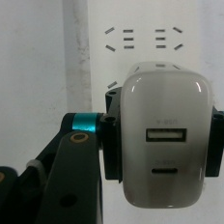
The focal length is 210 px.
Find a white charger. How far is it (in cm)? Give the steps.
Pixel: (166, 140)
Endpoints: (122, 135), (208, 135)
Apparent size = 208 - 122 = 86 px
Actual size ≈ 3.4 cm
Distance = focal length · actual size / apparent size = 210 · 3.4 / 86 = 8.3 cm
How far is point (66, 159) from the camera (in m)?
0.066
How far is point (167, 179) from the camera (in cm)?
8.8
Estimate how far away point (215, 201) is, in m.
0.198
